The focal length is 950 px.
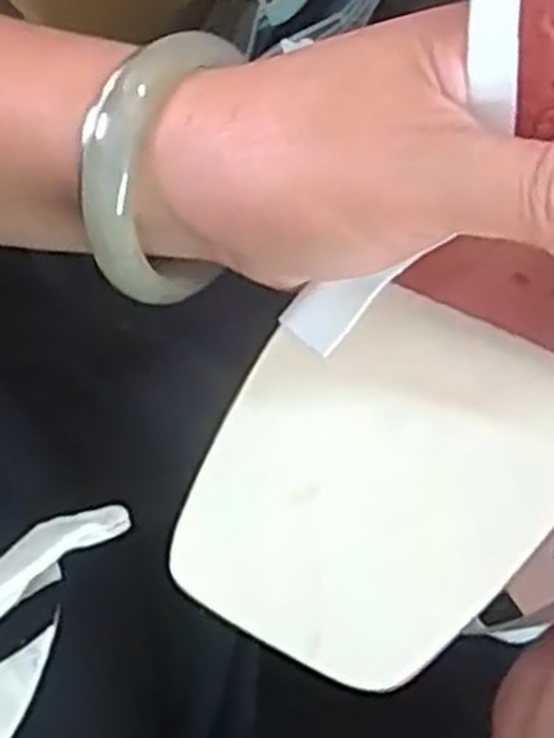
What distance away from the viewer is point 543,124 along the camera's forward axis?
0.617 ft

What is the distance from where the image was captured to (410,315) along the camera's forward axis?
0.770ft

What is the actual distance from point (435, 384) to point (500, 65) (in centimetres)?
8.0

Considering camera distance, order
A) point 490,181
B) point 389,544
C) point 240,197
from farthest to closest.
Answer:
point 389,544 → point 240,197 → point 490,181

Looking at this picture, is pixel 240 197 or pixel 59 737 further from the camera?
pixel 59 737

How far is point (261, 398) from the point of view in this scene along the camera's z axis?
0.242 m

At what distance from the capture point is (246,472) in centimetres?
24.0

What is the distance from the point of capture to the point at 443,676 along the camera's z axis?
0.347 m

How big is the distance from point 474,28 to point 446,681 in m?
0.242

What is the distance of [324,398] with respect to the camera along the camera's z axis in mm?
238

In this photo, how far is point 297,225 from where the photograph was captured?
0.198 meters

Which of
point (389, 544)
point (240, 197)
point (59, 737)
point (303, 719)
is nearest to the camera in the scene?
point (240, 197)

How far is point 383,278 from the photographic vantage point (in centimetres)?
23.7

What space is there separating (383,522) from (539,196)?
0.289 feet

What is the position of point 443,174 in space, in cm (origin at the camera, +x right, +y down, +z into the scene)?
(3.3, -3.8, 18.3)

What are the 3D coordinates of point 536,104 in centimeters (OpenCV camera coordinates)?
(5.3, -5.4, 18.6)

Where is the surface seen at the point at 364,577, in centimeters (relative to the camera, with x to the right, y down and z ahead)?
(2.1, 4.7, 22.7)

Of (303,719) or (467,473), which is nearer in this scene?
(467,473)

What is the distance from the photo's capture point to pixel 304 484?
0.235 meters

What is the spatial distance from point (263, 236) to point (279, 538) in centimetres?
7.3

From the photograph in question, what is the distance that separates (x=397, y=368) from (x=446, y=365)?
12 mm

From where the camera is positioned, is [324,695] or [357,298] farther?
[324,695]
